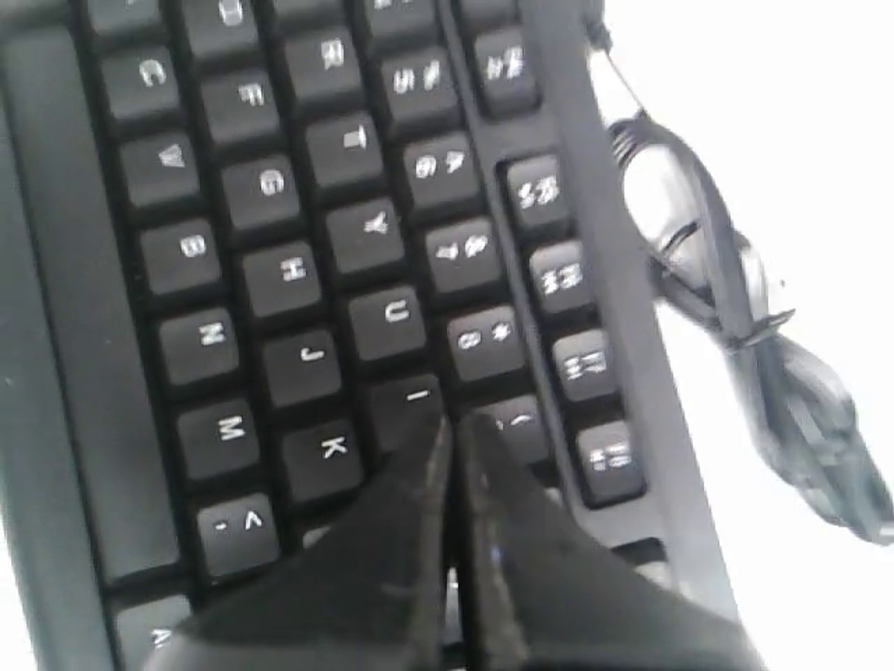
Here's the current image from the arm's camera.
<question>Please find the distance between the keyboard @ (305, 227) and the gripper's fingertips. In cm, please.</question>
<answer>It measures 6.5 centimeters.</answer>
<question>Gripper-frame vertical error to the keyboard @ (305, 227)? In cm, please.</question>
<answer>It's 3.8 centimeters up.</answer>
